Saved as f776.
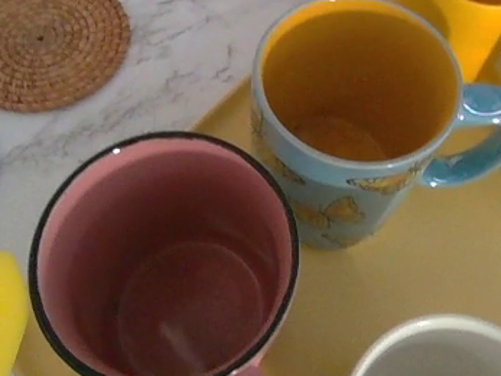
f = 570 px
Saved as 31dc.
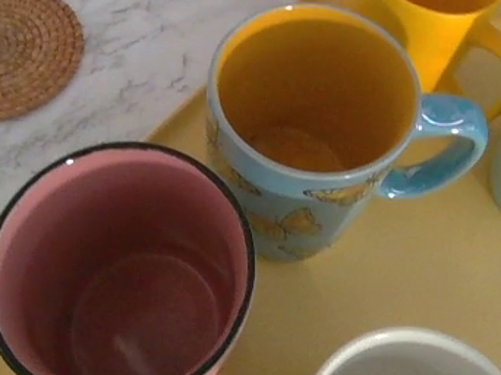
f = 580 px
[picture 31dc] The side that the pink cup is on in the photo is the left.
